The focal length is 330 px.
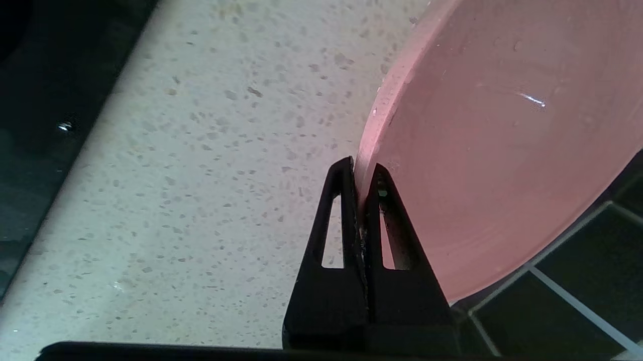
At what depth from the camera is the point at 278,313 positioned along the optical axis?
0.865ft

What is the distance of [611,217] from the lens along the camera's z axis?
2.059 ft

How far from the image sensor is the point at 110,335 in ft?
0.773

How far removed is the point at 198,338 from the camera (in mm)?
259

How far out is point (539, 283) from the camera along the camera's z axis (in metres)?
0.662

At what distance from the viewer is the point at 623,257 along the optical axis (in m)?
0.600

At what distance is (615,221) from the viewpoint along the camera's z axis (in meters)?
0.621
